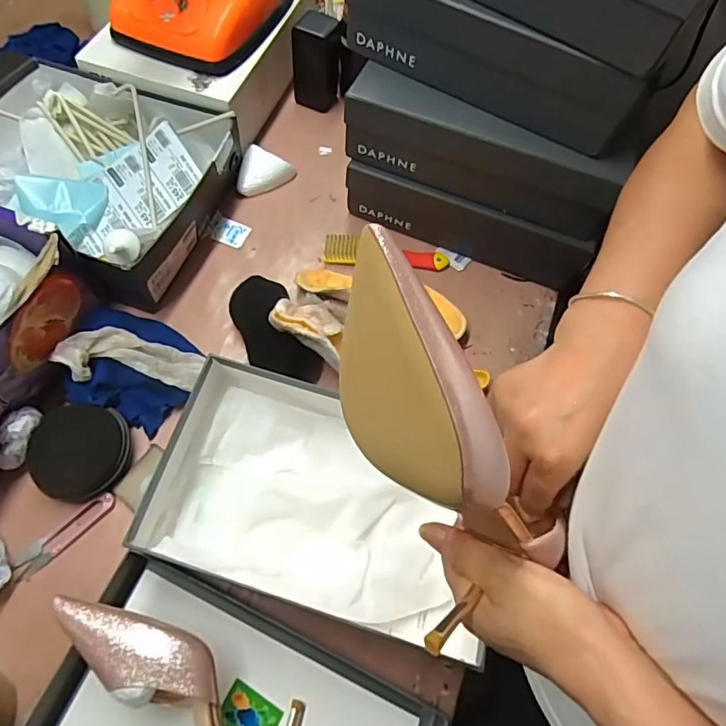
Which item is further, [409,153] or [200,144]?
[200,144]

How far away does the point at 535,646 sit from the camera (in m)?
0.294

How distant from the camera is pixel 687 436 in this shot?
0.233 metres

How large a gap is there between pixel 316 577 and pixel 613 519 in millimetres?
286

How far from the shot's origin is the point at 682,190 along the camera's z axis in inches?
13.44

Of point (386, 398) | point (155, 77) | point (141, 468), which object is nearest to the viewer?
point (386, 398)

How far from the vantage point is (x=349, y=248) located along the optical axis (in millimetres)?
624

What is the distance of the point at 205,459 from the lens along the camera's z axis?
0.527 m

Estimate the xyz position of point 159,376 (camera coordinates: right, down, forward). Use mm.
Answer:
(-216, 11, 544)

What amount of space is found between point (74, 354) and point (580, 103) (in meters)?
0.543

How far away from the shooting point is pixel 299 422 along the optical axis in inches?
21.73

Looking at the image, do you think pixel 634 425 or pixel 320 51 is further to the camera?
pixel 320 51

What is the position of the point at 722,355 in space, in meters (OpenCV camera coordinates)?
(0.145, -0.005, 0.217)

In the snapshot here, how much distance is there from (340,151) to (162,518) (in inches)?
20.62

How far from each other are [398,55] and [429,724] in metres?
0.616

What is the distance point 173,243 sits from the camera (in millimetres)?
572

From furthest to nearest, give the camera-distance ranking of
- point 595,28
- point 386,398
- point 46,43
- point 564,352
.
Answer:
1. point 46,43
2. point 595,28
3. point 564,352
4. point 386,398

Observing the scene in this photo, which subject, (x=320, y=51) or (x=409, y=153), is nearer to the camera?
(x=409, y=153)

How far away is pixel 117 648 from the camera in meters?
0.426

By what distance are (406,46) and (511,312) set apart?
32.9 cm

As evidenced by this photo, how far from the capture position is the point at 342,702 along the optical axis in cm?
49.2

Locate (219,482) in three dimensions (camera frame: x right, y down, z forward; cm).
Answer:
(-14.5, 11.5, 53.4)

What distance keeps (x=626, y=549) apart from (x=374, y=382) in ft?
0.507
